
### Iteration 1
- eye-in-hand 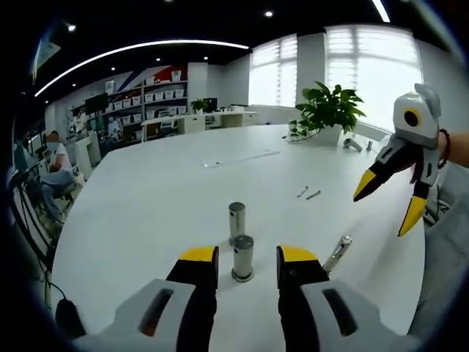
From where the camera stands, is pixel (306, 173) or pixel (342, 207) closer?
pixel (342, 207)
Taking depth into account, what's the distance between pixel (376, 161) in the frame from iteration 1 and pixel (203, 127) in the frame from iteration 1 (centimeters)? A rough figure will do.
294 centimetres

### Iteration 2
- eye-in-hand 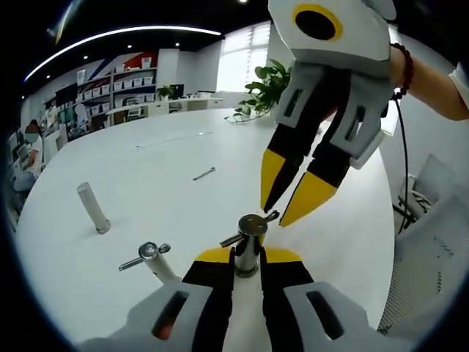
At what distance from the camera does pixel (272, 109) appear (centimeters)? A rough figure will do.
69 centimetres
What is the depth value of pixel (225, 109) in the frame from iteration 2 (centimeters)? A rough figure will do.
112 centimetres
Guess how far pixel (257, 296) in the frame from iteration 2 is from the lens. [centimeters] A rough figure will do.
11 centimetres
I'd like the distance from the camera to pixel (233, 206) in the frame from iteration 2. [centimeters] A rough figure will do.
21 centimetres
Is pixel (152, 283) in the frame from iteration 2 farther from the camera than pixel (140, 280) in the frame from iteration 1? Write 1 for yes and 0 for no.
0
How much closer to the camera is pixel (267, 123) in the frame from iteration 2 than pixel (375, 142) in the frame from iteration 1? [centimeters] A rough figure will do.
40 centimetres
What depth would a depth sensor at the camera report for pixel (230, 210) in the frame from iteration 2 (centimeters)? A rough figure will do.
20 centimetres
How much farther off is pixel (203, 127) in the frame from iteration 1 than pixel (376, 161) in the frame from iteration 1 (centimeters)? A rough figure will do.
261 centimetres
